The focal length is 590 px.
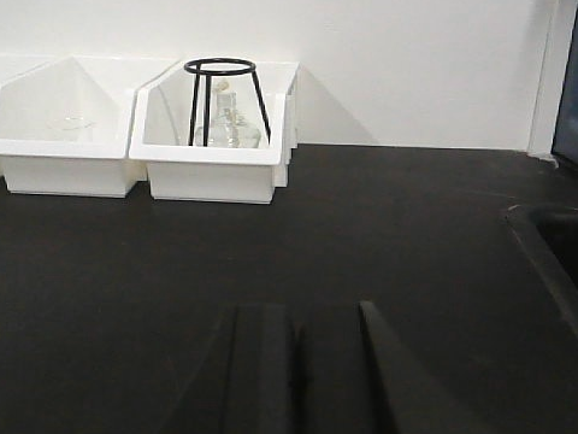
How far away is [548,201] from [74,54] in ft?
2.06

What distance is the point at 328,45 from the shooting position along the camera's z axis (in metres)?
0.78

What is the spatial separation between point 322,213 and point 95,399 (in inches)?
12.15

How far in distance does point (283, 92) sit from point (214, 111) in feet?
0.28

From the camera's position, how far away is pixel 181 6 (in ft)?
2.52

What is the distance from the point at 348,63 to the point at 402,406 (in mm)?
741

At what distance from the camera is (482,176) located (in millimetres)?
719

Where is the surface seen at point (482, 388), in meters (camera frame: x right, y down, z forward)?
(0.123, 0.109, 0.387)

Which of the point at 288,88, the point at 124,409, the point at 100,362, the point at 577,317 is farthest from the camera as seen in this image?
the point at 288,88

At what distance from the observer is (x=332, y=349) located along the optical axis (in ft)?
0.33

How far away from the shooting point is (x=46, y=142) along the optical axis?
619mm

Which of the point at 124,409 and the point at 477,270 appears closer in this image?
the point at 124,409

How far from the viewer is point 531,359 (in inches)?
16.25

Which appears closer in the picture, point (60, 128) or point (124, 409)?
point (124, 409)

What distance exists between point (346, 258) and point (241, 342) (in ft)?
1.45

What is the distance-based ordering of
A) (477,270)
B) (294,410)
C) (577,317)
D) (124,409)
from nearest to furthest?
(294,410), (124,409), (577,317), (477,270)

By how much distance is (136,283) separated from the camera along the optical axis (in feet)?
1.63

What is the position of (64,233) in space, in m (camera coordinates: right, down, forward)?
(-0.214, 0.015, 0.577)

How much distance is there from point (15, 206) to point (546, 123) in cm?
65.1

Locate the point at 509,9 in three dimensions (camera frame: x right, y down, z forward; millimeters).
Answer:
(277, -261, 740)

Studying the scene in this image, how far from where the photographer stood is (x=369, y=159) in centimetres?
77.1

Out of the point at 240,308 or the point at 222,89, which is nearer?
the point at 240,308

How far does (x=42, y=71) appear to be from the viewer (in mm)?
726
